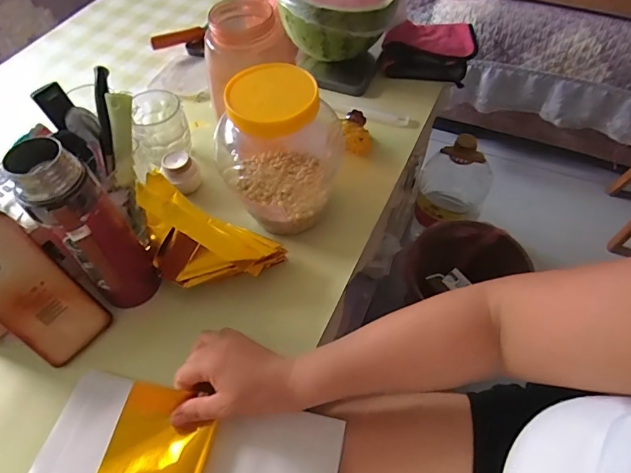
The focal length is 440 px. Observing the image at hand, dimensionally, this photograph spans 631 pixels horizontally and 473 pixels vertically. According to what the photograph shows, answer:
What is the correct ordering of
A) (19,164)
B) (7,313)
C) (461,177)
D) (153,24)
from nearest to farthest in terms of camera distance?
(19,164)
(7,313)
(153,24)
(461,177)

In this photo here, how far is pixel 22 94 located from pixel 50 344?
1.860ft

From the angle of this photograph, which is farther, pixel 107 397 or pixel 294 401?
pixel 107 397

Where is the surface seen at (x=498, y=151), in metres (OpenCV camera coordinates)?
(0.558, -0.257, 1.311)

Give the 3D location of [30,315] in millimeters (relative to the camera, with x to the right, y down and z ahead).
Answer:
(-295, 82, 474)

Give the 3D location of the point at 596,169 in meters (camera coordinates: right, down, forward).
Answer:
(0.804, -0.192, 1.219)

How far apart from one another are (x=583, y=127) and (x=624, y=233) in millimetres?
293

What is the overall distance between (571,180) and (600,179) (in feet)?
0.239

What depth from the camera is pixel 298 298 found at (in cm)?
52.7

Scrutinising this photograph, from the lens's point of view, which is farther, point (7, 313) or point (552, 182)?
point (552, 182)

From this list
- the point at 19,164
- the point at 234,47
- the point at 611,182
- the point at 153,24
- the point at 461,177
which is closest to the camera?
the point at 19,164

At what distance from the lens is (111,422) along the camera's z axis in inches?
18.30

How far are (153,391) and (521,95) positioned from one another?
3.651ft

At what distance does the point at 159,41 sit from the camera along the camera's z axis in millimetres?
800

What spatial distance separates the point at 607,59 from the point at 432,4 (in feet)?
1.443

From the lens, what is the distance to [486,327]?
1.231 ft

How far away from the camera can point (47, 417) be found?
48.1 cm

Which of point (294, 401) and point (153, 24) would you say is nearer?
point (294, 401)

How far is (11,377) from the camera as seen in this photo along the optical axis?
49.6 cm

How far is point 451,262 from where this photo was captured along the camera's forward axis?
2.916 feet

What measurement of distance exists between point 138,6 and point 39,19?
1.699 ft

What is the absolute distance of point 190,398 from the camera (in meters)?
0.437

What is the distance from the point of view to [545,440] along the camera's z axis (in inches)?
12.33
